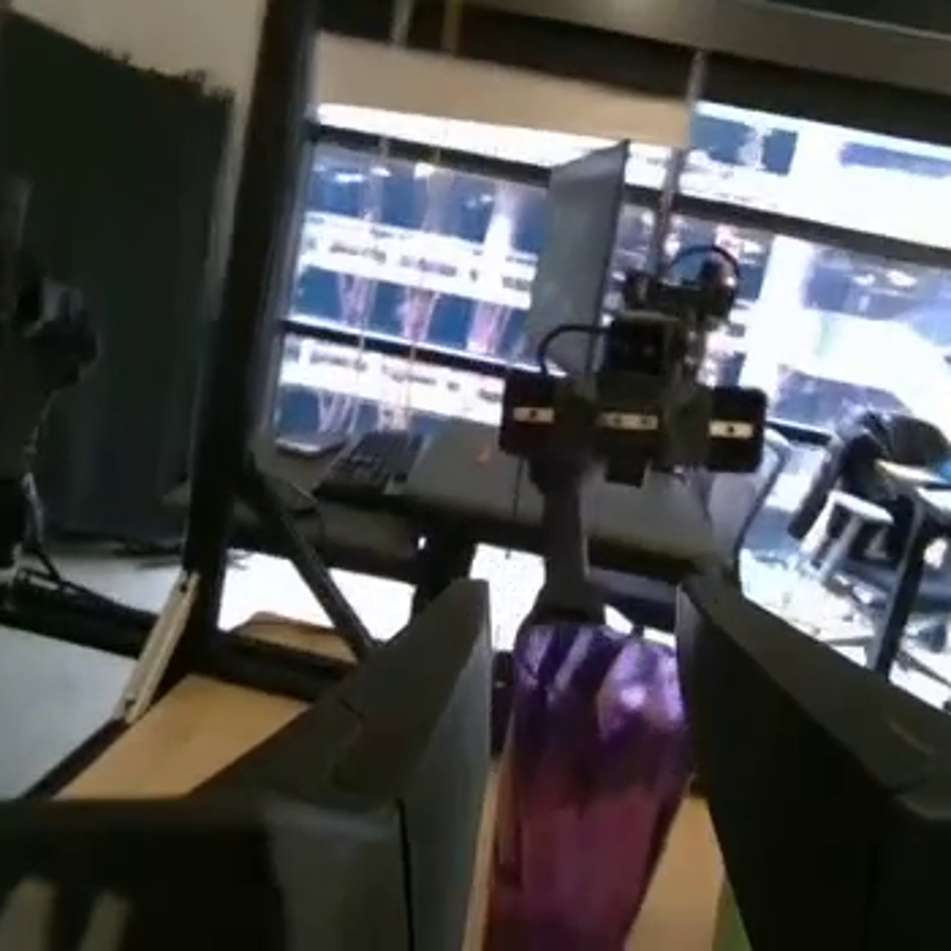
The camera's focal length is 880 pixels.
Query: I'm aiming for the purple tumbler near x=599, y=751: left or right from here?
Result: Should be right.
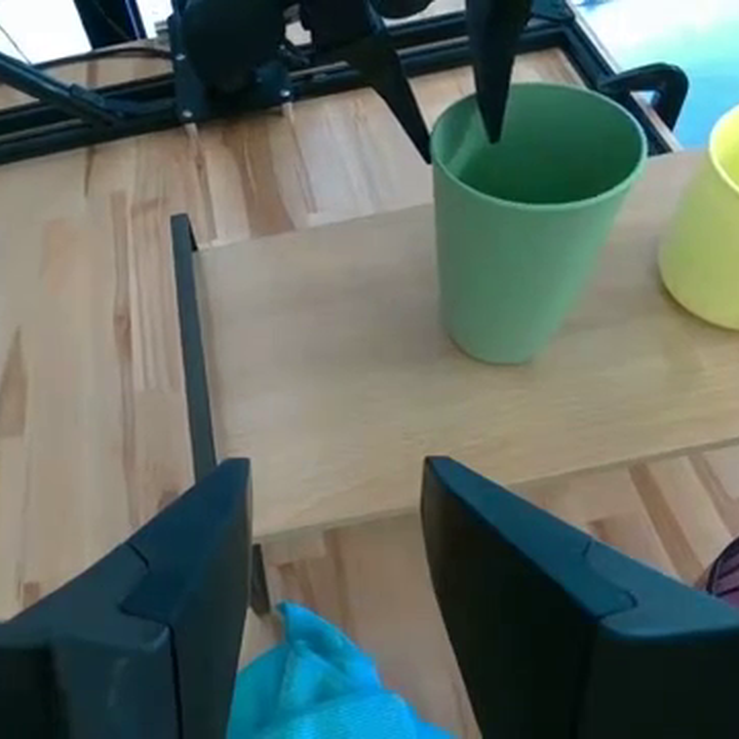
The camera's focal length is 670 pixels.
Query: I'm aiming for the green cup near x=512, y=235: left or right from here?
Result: Should be right.
